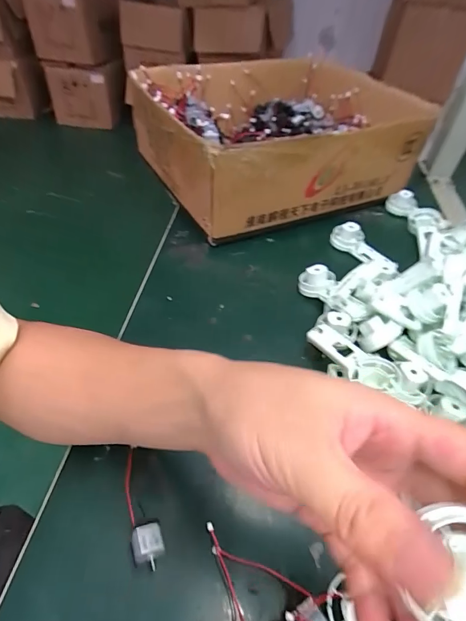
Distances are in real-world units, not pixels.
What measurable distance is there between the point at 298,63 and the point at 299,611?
761 mm

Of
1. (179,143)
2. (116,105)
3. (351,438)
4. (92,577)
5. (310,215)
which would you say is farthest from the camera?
(116,105)

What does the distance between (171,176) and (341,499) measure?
471 mm

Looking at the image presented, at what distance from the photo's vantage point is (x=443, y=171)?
0.658 meters

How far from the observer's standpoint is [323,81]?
697 millimetres

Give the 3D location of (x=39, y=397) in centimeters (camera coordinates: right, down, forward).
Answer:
(-13.4, 6.0, 24.5)

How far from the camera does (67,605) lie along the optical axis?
0.214 meters

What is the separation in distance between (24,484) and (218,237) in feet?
1.629

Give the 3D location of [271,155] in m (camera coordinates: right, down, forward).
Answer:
(0.042, -0.169, 0.408)

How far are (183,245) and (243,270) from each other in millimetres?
91

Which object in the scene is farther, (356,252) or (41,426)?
(356,252)

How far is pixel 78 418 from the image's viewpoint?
227 millimetres

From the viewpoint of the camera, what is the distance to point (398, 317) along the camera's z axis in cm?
35.1

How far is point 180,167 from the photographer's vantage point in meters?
0.457

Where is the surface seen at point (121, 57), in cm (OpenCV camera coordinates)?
(-67.9, -153.6, 230.0)

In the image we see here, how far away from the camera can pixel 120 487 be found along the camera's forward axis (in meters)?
0.261

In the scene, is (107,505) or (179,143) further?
(179,143)

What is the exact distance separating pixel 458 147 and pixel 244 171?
45.5cm

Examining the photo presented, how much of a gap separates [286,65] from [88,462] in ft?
2.303

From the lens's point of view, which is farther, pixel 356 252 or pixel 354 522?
pixel 356 252

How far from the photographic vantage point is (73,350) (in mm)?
252

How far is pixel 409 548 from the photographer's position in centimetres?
9.5

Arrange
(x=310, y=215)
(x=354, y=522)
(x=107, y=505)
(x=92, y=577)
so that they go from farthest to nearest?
(x=310, y=215), (x=107, y=505), (x=92, y=577), (x=354, y=522)
